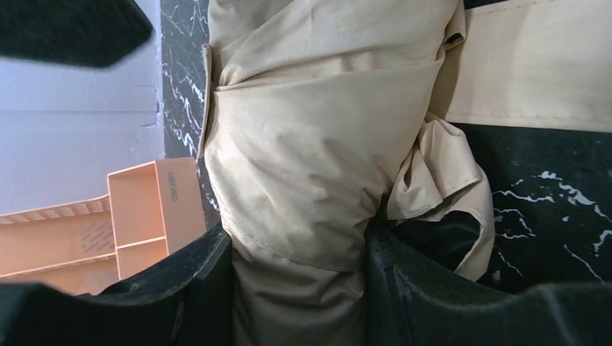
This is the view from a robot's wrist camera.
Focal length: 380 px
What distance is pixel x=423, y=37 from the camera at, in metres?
0.092 metres

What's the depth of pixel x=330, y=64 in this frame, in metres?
0.091 metres

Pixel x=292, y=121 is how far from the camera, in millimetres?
94 millimetres

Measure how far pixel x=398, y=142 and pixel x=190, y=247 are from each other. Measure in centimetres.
6.3 centimetres

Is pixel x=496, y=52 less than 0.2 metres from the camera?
Yes

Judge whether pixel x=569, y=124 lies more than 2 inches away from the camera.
Yes

